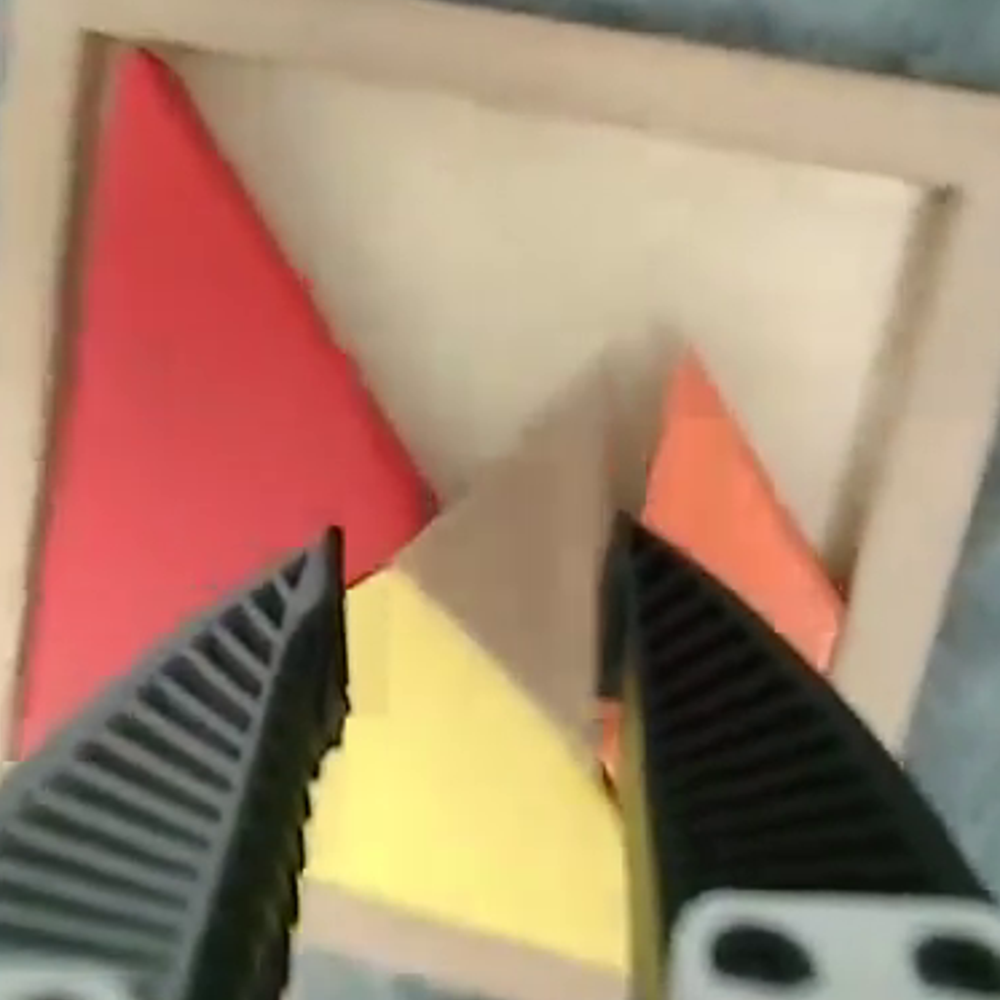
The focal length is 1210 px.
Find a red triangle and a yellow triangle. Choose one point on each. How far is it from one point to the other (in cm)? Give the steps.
Red triangle: at (194, 422), depth ≈ 15.1 cm
Yellow triangle: at (462, 757), depth ≈ 15.2 cm
Offset across the image ≈ 5.4 cm
Depth offset = 15.2 − 15.1 = 0.1 cm
Distance = √(offset across the image² + depth offset²) = √(5.4² + 0.1²) = 5.4 cm
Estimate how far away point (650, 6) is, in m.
0.141
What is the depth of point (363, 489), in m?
0.149
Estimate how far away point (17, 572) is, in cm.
16.0
